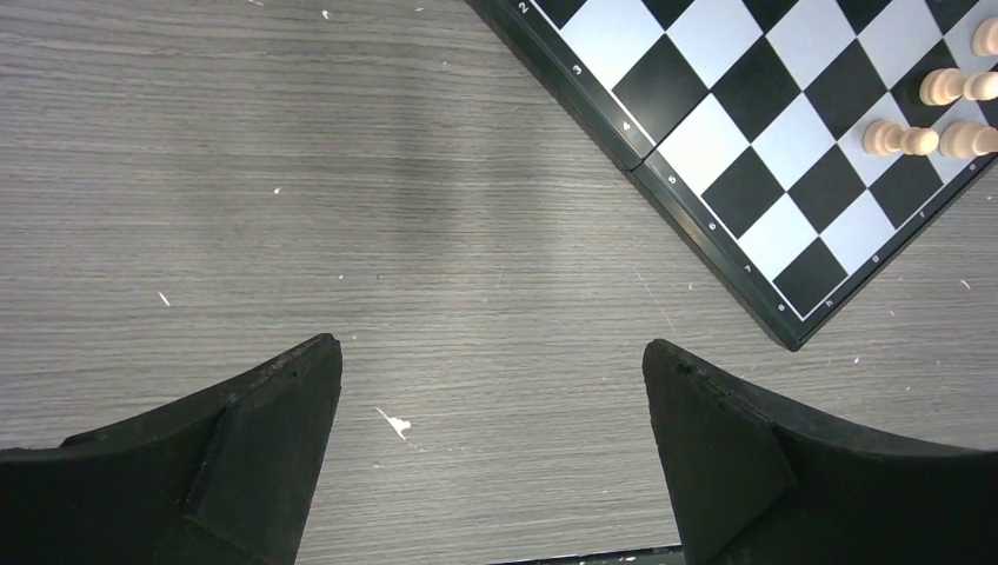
<question>If we only count the gripper's forward direction, how far is the pale beige pawn at (889, 140) from the fingertips?
1) 7 cm
2) 5 cm
3) 11 cm</question>
<answer>3</answer>
<question>how far do the fingers have to go forward to get to the square black-and-pale-grey checked chessboard at (729, 93)
1) 25 cm
2) 12 cm</question>
<answer>2</answer>
<question>How far left or right should I steer the arm to line up with the square black-and-pale-grey checked chessboard at (729, 93)?
1) 10 cm to the right
2) 10 cm to the left</question>
<answer>1</answer>
